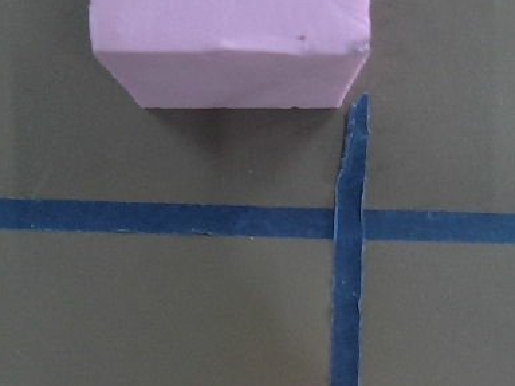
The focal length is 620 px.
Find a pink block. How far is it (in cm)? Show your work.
Pixel: (205, 19)
Endpoints: (90, 20), (369, 20)
Apparent size = 369 - 90 = 279 px
Physical size: about 6.2 cm
Depth = focal length * physical size / apparent size = 620 * 6.2 / 279 = 13.8 cm
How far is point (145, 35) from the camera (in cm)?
13.8
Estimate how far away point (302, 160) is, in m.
0.200
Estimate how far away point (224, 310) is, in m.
0.200
